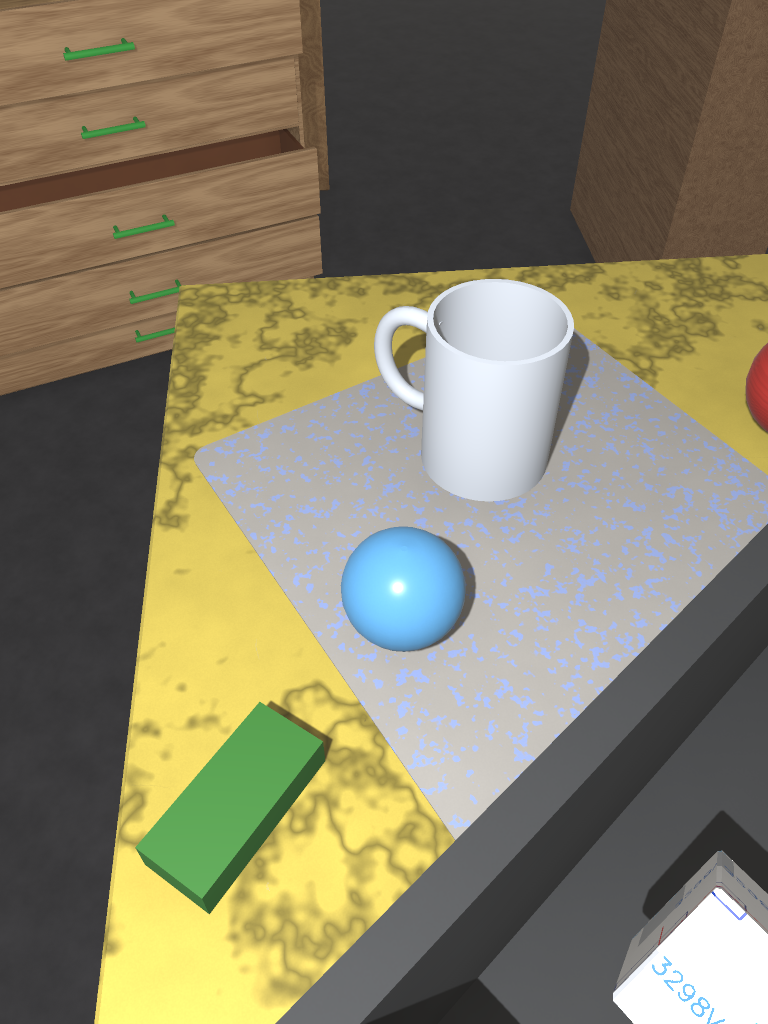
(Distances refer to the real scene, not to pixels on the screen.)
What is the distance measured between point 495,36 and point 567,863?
11.579 feet

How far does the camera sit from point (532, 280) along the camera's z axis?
609mm

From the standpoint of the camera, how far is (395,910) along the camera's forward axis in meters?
0.208

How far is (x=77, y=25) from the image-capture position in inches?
53.75

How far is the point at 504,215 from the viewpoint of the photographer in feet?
7.648

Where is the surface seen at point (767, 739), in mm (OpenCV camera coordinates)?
(165, 98, 366)

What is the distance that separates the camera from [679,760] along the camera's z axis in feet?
1.178

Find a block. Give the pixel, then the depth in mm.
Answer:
[232,806], 331 mm

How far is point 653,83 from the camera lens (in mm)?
1733

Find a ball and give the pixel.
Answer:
(403, 589)

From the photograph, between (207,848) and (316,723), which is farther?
(316,723)

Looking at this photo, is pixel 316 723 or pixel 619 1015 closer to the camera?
pixel 619 1015

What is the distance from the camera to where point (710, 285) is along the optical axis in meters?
0.604

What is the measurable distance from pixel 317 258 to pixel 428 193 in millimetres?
743

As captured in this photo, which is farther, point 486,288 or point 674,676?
point 486,288

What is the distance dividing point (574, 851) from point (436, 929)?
0.113 metres

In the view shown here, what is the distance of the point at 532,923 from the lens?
0.316m

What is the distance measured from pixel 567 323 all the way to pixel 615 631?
5.95 inches

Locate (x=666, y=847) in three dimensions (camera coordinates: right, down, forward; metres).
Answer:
(0.111, 0.132, 0.335)
